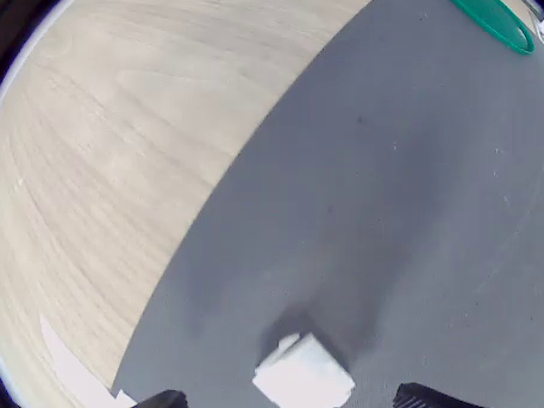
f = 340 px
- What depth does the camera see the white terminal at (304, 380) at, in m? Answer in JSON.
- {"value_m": 0.093}
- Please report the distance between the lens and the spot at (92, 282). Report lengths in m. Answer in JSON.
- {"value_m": 0.112}
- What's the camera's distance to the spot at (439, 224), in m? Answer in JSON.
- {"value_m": 0.109}
